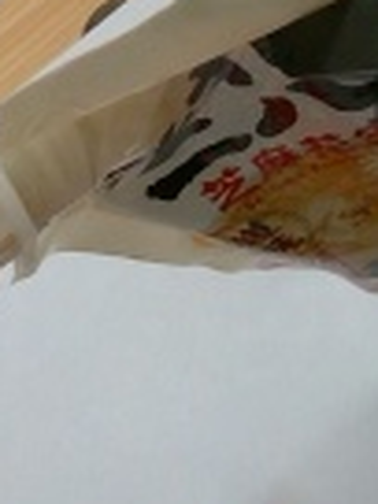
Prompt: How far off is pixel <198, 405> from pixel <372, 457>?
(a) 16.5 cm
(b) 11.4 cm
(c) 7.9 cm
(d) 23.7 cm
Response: (c)

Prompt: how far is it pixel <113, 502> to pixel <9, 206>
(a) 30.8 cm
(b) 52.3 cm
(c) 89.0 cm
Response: (a)

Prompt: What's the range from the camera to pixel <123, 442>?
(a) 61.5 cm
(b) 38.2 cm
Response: (b)

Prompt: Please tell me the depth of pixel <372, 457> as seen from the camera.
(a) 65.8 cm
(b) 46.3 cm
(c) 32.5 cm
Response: (c)

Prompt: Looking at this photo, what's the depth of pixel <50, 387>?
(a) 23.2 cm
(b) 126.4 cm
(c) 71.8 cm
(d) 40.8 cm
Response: (d)

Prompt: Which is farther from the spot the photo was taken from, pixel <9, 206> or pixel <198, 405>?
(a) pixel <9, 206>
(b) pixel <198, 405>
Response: (b)

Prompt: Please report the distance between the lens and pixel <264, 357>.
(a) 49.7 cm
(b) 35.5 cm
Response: (b)

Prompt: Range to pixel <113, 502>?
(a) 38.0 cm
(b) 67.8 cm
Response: (a)

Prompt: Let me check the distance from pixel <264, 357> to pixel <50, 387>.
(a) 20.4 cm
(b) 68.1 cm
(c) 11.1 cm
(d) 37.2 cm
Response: (c)

